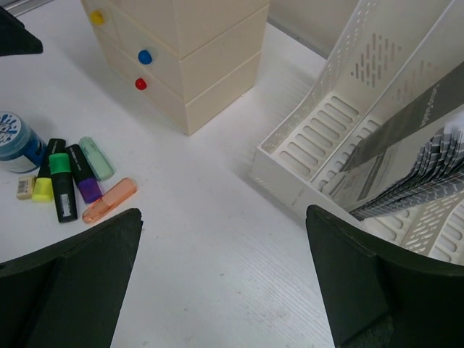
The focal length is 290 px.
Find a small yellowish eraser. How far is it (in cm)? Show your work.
Location: (26, 183)
Edge pixels: (24, 199), (27, 177)
Size in pixels = √((27 - 24)² + (199 - 177)²) = 22 px
True size ≈ 3.3 cm
Depth = focal length × true size / size in pixels = 290 × 3.3 / 22 = 43.5 cm
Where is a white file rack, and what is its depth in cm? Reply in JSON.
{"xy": [396, 46], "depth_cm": 41.2}
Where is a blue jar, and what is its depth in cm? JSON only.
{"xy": [22, 146], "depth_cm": 39.5}
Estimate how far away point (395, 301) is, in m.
0.07
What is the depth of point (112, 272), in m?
0.11
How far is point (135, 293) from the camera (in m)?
0.37
